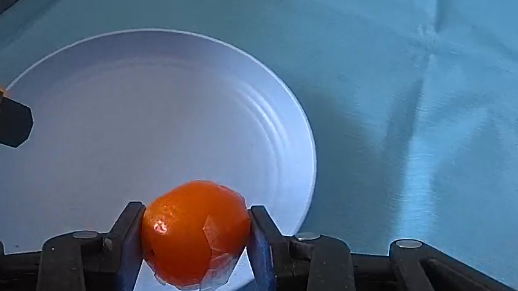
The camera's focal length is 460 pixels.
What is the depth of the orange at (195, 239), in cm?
13.1
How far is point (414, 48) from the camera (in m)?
0.346
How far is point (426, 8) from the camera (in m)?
0.380
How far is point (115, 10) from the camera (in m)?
0.365
